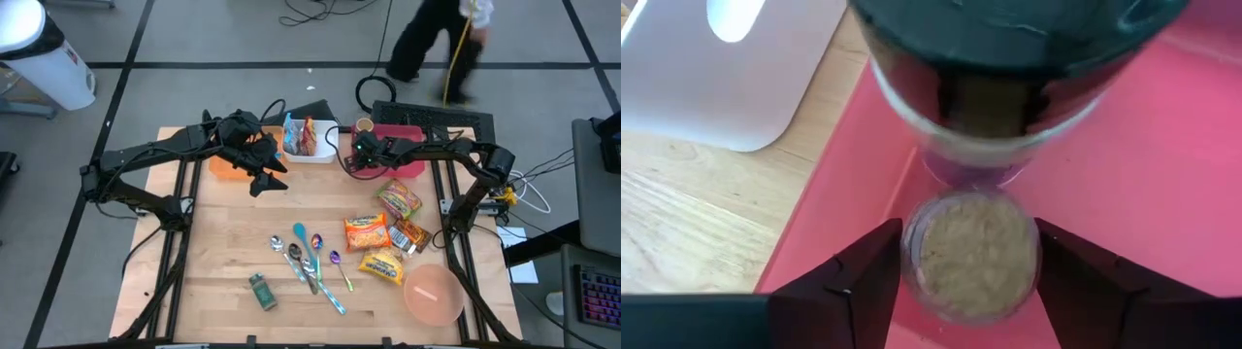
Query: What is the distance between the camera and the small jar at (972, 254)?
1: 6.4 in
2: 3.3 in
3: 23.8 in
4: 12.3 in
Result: 2
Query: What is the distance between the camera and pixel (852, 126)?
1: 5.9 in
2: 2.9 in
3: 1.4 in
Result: 1
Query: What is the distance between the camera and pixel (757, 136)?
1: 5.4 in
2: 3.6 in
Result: 1
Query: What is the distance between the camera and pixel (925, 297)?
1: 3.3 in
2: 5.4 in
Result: 1
